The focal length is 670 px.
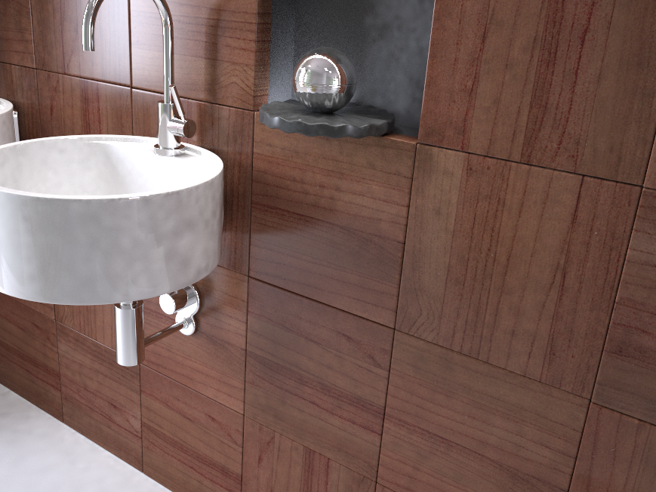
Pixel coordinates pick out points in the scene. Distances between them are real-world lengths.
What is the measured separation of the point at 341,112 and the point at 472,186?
249 millimetres

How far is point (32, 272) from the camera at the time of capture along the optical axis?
965mm

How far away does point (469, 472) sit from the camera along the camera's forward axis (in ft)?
3.68

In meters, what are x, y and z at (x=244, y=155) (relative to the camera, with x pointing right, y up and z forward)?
(-0.15, 0.16, 1.21)

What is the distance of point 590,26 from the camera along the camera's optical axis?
2.75 feet

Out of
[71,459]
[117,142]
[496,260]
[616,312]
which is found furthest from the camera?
[71,459]

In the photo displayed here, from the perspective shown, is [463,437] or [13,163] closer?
[463,437]

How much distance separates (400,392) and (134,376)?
72 centimetres

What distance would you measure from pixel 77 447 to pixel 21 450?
0.45 feet

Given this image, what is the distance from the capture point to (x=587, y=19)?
838 millimetres

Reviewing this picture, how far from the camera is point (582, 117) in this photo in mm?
873

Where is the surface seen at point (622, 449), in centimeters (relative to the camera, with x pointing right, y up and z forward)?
(41, -29, 96)

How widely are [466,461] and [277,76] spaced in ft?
2.43

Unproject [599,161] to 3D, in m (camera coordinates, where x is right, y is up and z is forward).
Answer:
(0.35, 0.11, 0.88)

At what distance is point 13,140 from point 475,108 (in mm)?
1070

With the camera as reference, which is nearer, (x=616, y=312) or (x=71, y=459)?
(x=616, y=312)

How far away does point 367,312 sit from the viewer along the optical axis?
1148mm

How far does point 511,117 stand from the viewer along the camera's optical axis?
0.92m

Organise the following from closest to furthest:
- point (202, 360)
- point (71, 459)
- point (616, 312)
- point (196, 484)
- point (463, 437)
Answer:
1. point (616, 312)
2. point (463, 437)
3. point (202, 360)
4. point (196, 484)
5. point (71, 459)

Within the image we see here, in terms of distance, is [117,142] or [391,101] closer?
[391,101]

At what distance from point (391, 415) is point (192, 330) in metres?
0.47

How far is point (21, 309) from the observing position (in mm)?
1787

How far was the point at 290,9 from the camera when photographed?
1186mm
